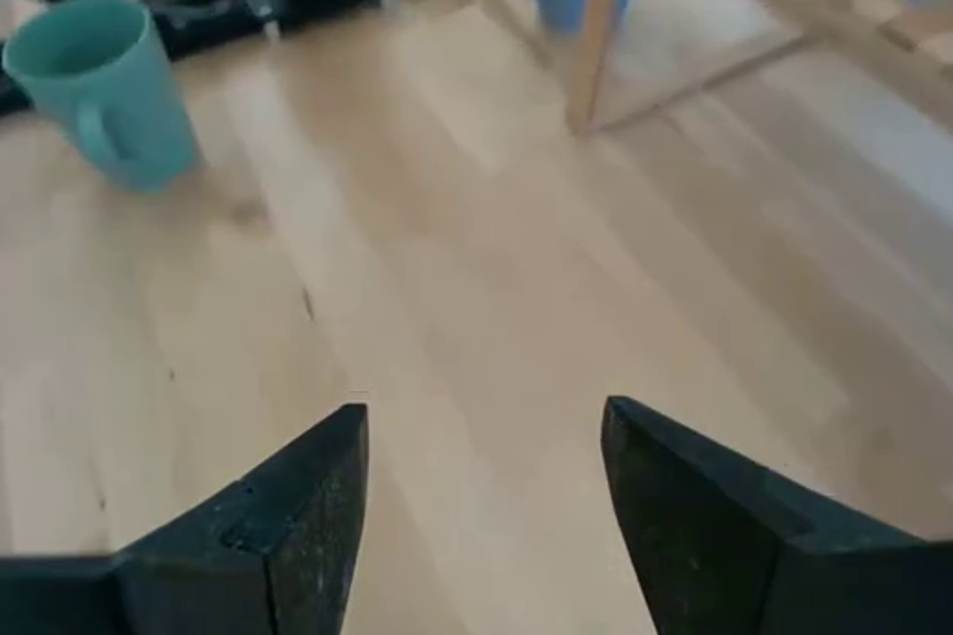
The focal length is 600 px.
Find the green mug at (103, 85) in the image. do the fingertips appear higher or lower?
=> Lower
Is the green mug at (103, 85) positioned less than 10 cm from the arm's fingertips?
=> No
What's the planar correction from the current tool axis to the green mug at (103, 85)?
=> Left 20.2 cm / up 6.7 cm
